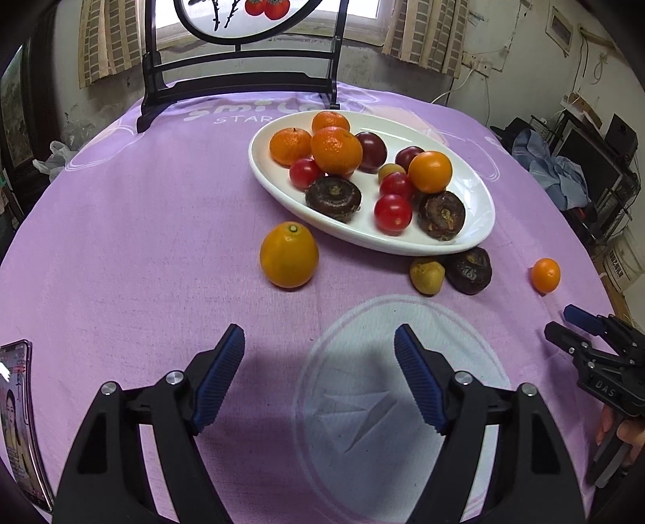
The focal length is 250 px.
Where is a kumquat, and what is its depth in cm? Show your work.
Location: (289, 254)
Edge pixels: (274, 227), (303, 285)
Size in the image = sqrt((303 - 274)^2 + (285 - 227)^2) = 65 px
Physical size: about 3.9 cm
Distance from the camera = focal length * physical size / size in the image = 250 * 3.9 / 65 = 15.0 cm
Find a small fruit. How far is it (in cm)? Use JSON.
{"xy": [427, 276], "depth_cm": 16.0}
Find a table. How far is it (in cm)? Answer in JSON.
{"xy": [141, 241], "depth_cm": 16.8}
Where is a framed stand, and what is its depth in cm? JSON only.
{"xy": [241, 76], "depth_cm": 33.6}
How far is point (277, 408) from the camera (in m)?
0.117
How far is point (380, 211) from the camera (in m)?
0.179
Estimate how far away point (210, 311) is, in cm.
14.5
